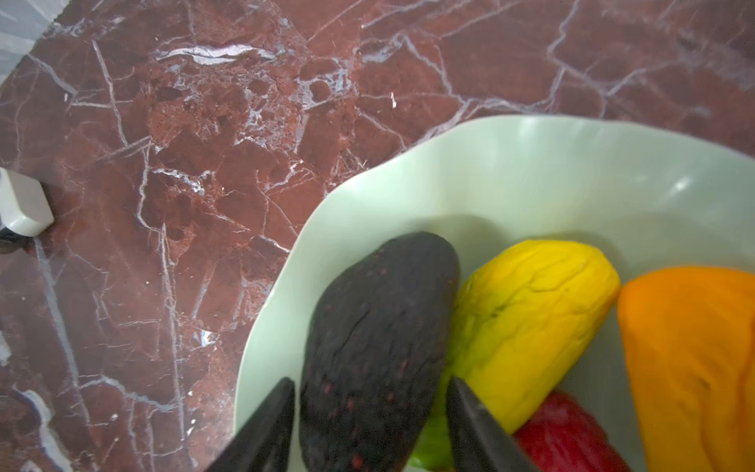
Q1. If the dark avocado at (375, 327) started tipping sideways toward the yellow fruit at (531, 319), which side of the dark avocado at (375, 327), right or left as the camera sees it, would need a brace?
A1. Right.

Q2. Which of the dark avocado at (375, 327) or the yellow fruit at (531, 319) would a right-to-left scan of the image pass over first?
A2. The yellow fruit.

Q3. Drag the green bowl at (531, 171) horizontally toward the nearest side edge of the frame. Which of its sides is at the front, left or right?
A3. Right.

Q4. Which way should the gripper drift, left or right, to bump into the green bowl at (531, 171)?
A4. Right.

